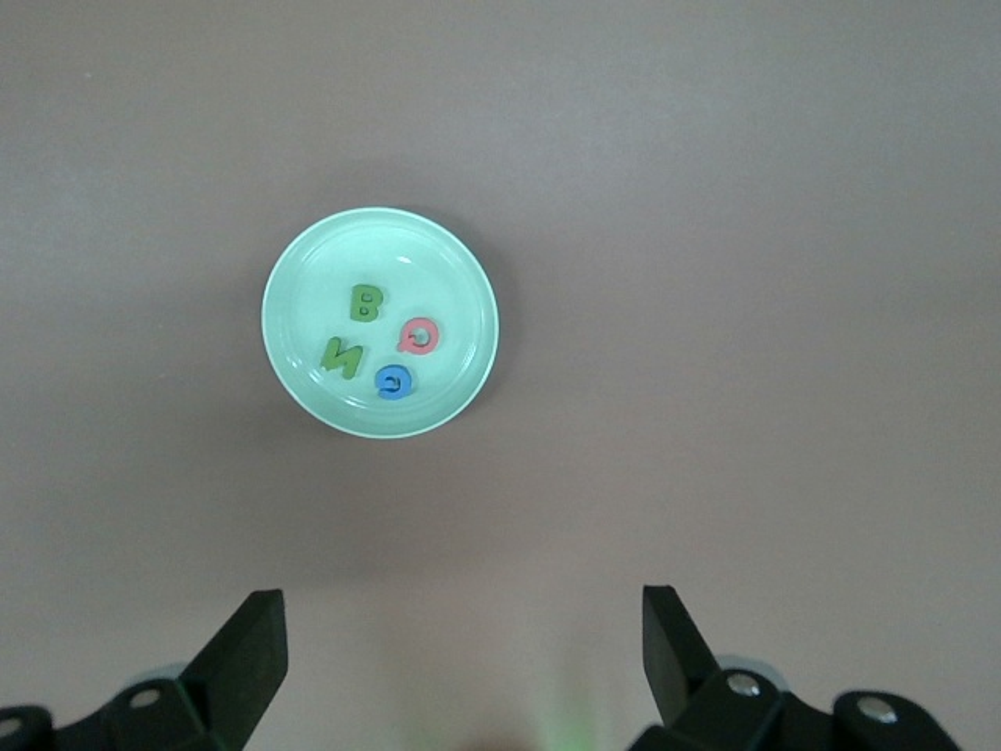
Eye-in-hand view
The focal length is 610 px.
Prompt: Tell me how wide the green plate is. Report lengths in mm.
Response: Close to 196 mm.

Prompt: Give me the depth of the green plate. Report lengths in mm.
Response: 527 mm.

